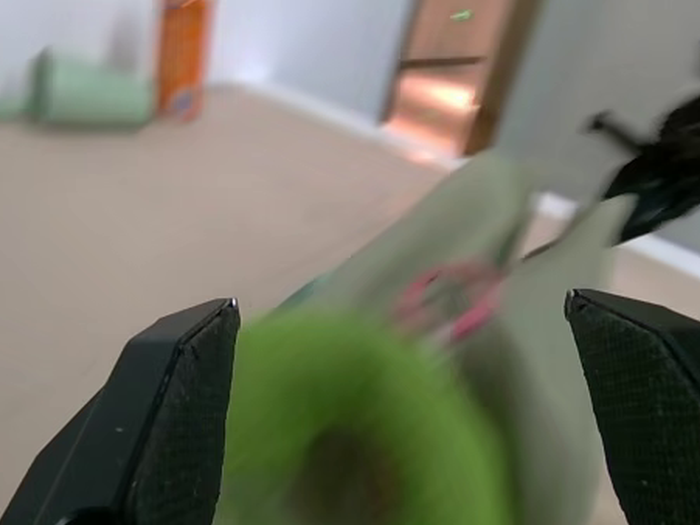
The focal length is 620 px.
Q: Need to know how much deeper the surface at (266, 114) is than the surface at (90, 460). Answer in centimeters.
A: 73.7 centimetres
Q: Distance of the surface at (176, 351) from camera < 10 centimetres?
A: yes
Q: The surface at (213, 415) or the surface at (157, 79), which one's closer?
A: the surface at (213, 415)
